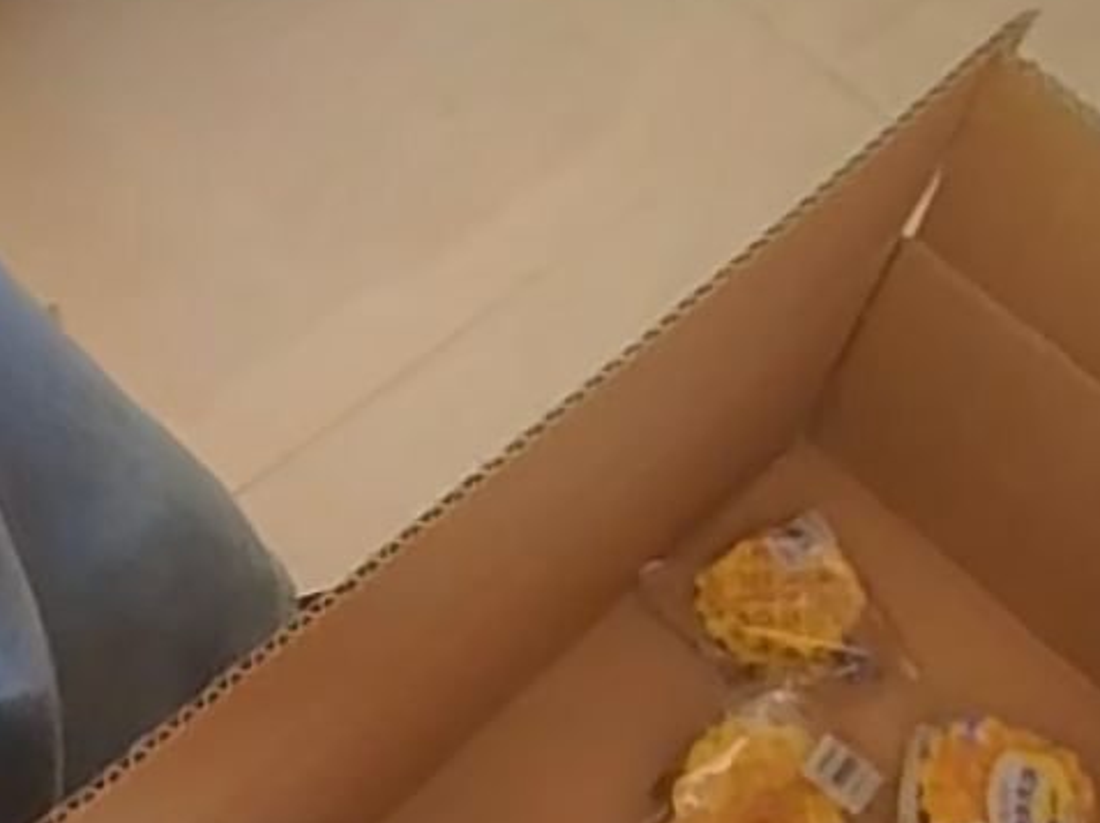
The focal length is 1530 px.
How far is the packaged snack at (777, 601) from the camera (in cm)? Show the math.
Endpoints: (642, 574), (916, 677)
Physical span: about 13.6 cm
Span in pixels = sqrt((916 - 642)^2 + (677 - 574)^2) = 293 px
Distance = focal length * physical span / span in pixels = 1530 * 13.6 / 293 = 71.0 cm
